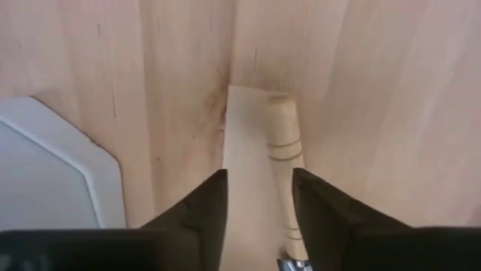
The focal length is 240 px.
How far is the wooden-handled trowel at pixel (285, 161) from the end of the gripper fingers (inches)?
about 0.6 in
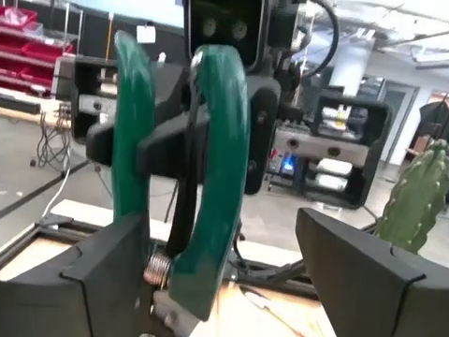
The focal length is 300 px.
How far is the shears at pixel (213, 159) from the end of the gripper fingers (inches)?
about 1.1 in
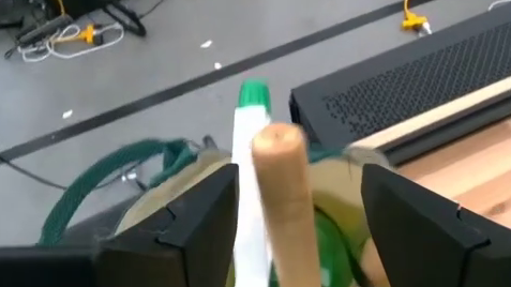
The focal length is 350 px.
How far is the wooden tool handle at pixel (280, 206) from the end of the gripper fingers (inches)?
about 0.4 in
